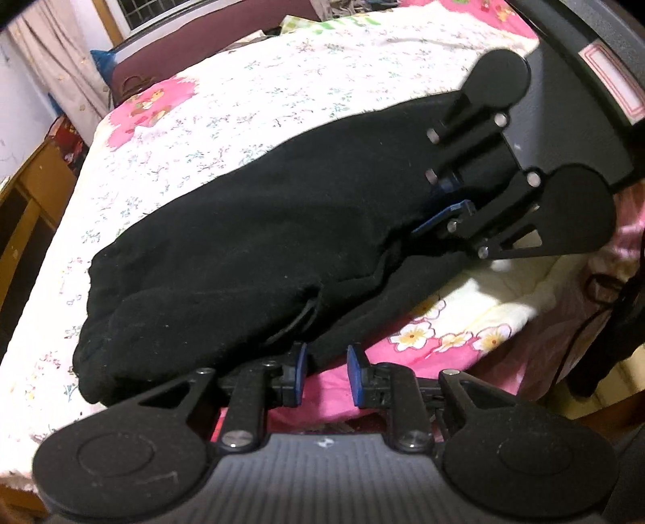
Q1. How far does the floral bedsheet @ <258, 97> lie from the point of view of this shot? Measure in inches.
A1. About 17.3 in

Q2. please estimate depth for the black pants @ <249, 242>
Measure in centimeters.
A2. About 21.1 cm

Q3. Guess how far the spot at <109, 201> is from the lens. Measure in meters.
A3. About 0.365 m

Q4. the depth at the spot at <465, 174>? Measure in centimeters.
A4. About 18.5 cm

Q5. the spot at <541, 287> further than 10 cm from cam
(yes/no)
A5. Yes

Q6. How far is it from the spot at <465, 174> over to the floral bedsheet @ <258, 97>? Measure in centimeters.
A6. About 41.2 cm

